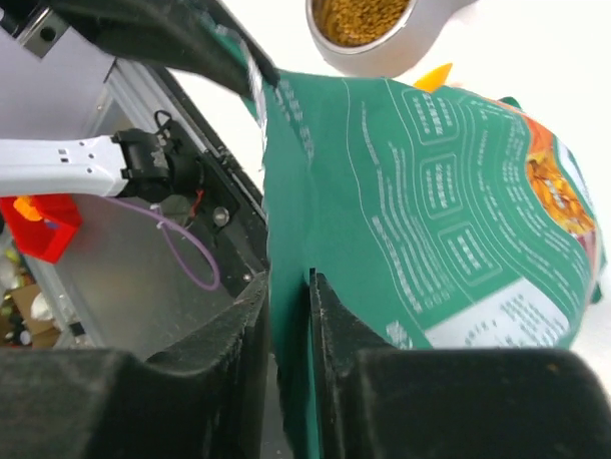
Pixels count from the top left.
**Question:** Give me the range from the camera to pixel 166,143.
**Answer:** Around 63.5 cm

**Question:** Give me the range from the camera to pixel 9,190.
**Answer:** Around 40.6 cm

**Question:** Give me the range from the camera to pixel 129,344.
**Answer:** Around 74.3 cm

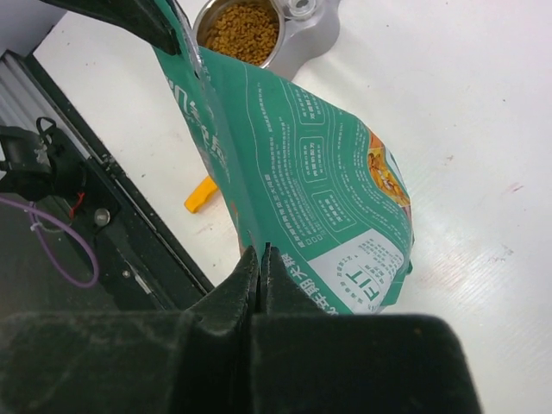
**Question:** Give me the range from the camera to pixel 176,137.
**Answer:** Around 52.6 cm

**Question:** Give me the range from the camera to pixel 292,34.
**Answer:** Around 43.3 cm

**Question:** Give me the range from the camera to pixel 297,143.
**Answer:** Around 21.1 cm

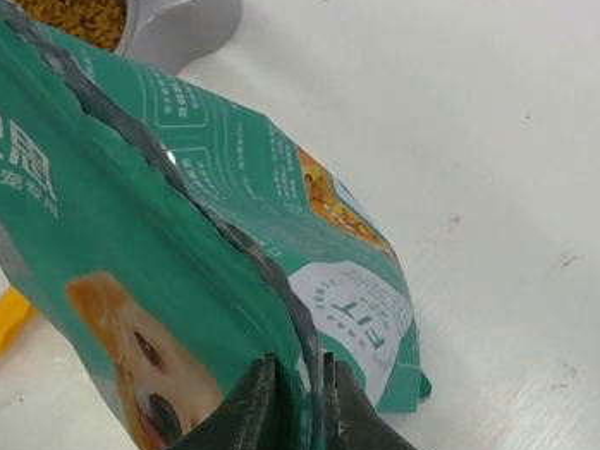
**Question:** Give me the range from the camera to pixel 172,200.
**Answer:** Around 14.6 cm

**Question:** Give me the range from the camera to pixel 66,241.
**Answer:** Around 21.1 cm

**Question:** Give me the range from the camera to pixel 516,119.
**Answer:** Around 50.0 cm

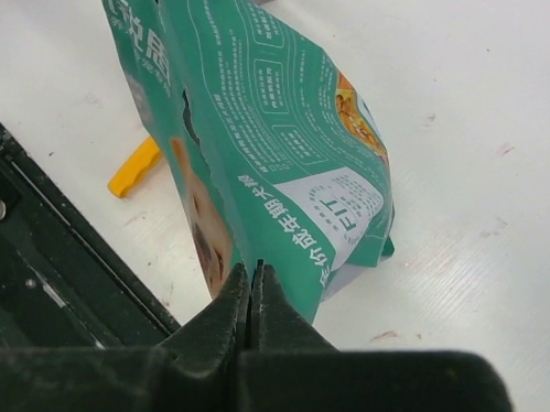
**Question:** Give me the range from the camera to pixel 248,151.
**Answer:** Around 20.1 cm

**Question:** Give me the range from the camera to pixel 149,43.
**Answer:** Around 18.8 cm

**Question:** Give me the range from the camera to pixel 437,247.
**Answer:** Around 45.4 cm

